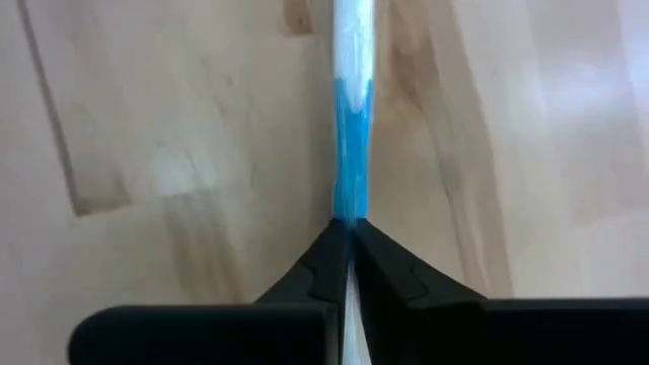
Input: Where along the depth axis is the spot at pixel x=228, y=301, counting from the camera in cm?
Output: 11.2 centimeters
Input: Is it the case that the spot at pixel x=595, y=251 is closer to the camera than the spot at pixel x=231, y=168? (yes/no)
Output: no
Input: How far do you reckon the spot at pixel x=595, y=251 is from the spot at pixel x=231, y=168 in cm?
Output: 15.2 centimeters
